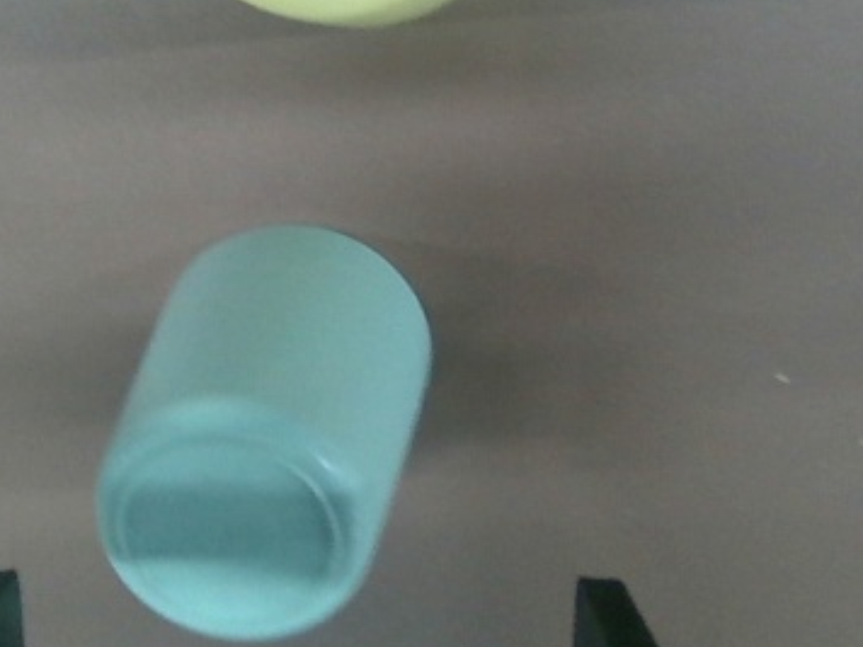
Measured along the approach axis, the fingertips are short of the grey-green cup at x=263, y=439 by 1.3 centimetres.
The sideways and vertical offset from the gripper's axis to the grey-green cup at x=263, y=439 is 0.9 centimetres left and 2.5 centimetres up.
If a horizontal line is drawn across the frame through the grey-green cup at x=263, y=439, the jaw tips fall below it.
